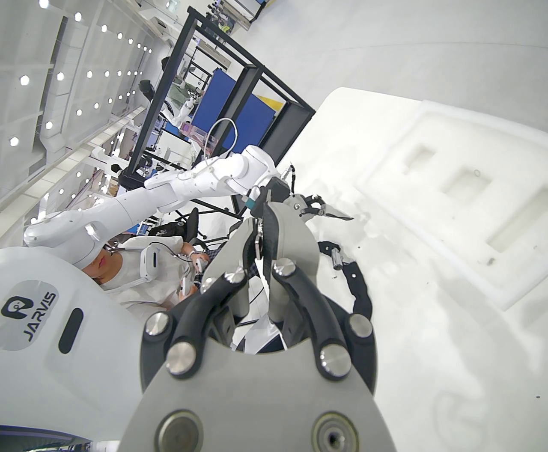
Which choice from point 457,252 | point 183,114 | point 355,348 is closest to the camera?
point 355,348

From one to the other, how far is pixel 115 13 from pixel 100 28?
0.544 metres

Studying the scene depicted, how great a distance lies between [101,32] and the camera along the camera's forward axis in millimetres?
3935

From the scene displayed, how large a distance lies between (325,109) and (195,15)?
0.721m

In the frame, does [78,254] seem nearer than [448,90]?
Yes

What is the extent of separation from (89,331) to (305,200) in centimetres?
41.3

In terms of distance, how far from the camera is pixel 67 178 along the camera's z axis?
4.450m

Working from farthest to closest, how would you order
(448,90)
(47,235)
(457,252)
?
(448,90)
(47,235)
(457,252)

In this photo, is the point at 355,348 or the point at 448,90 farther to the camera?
the point at 448,90

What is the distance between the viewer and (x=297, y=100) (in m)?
1.012

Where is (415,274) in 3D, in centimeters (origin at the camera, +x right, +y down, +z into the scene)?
(24.9, 10.1, 32.4)

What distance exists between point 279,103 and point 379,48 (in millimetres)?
1119

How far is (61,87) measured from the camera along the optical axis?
12.195ft

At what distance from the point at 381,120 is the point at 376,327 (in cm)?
45.2

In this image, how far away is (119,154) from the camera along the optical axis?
5.380 m

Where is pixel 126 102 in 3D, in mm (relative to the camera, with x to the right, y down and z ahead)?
(-3818, -3061, 5443)

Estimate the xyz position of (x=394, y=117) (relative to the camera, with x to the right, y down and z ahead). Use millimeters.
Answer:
(292, -219, 447)

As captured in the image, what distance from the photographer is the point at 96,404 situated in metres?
0.255

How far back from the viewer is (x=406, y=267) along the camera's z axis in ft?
1.109

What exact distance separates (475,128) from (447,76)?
1055mm

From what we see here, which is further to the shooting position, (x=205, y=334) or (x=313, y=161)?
(x=313, y=161)

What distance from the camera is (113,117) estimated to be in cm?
540.4

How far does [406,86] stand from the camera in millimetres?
1129
